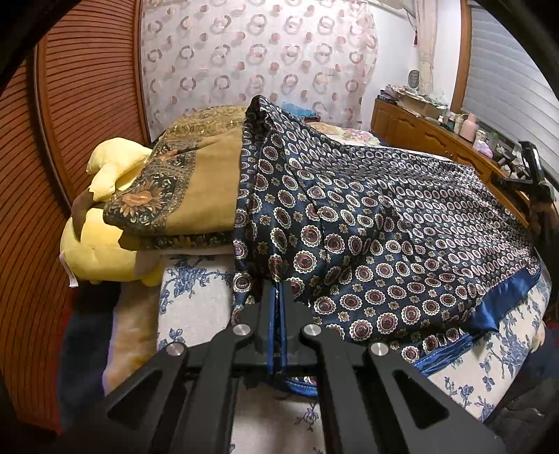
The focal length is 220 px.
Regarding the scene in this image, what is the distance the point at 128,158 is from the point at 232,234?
0.412m

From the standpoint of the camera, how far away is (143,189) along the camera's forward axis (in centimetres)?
16.9

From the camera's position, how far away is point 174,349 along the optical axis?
63 millimetres

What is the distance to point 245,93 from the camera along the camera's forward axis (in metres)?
1.675

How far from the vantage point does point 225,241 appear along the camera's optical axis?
0.529ft

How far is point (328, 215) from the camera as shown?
16.8 centimetres

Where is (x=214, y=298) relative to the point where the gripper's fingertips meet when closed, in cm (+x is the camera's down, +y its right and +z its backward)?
(1.3, -4.5, -1.5)

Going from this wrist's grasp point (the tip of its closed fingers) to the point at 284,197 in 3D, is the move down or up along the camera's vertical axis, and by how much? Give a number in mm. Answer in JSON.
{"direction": "up", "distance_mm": 62}

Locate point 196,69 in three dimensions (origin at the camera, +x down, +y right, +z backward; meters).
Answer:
(-1.462, -0.732, -1.412)

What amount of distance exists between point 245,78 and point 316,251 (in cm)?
203.6

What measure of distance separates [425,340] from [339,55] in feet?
7.503

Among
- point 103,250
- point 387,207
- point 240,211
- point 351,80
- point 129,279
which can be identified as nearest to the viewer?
point 240,211

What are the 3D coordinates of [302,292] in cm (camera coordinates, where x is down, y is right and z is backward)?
(3.9, 1.6, -13.6)

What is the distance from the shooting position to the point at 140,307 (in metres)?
0.358

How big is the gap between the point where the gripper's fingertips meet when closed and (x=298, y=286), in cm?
1.4

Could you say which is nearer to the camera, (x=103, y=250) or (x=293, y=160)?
(x=293, y=160)

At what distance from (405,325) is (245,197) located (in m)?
0.154

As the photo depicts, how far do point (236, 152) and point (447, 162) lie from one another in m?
0.447

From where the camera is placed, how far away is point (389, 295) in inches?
5.71

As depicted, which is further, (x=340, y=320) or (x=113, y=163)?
(x=113, y=163)

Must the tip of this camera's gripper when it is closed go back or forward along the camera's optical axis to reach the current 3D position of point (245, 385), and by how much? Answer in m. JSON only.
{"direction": "back", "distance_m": 0.027}

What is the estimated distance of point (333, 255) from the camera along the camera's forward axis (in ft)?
0.504

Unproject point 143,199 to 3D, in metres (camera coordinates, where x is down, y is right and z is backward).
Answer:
(-0.028, -0.115, -0.158)

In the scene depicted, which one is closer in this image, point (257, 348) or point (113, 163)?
point (257, 348)

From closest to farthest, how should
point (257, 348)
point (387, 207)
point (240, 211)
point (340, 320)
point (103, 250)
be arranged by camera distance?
point (257, 348) < point (340, 320) < point (240, 211) < point (387, 207) < point (103, 250)

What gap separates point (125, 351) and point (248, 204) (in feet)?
1.272

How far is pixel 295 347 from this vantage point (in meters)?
0.073
